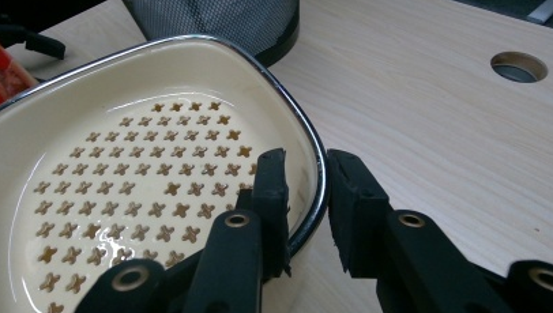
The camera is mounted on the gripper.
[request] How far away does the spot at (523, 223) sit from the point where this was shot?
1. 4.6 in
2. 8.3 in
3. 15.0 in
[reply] 2.
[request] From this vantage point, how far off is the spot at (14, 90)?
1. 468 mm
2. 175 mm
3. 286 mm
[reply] 2.
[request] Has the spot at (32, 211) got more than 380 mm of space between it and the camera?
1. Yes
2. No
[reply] 2.
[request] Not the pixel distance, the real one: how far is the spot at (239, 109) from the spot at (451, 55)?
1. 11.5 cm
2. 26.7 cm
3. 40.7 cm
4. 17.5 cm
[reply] 2.
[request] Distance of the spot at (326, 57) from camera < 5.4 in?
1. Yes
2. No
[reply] 2.
